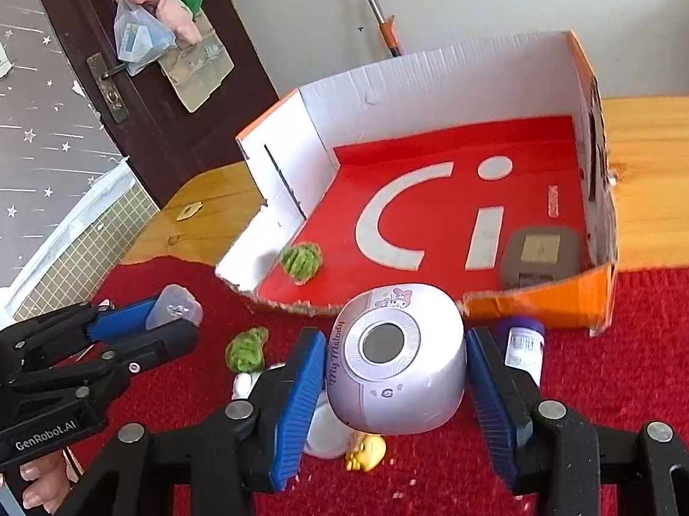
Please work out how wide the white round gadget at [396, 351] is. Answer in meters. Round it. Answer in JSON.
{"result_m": 0.04}

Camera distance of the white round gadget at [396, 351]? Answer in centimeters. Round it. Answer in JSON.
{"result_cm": 11}

